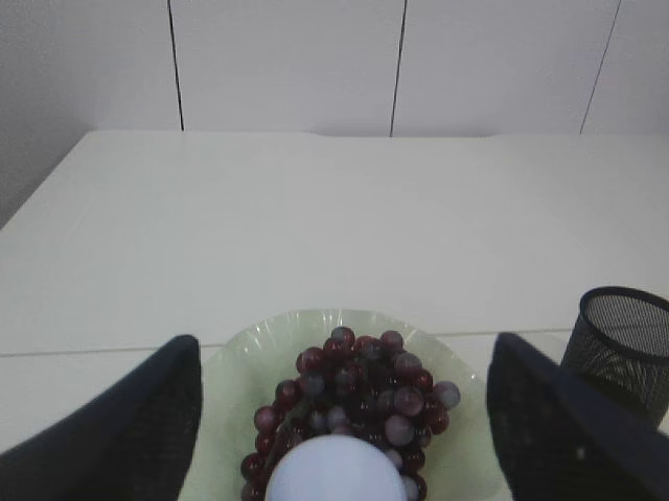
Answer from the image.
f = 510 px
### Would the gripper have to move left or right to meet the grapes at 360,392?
right

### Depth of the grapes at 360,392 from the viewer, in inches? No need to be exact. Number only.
14

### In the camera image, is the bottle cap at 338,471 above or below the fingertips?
below

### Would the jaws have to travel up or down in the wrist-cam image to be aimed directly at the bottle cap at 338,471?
down

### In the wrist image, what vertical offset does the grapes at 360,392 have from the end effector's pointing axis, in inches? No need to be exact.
6 down

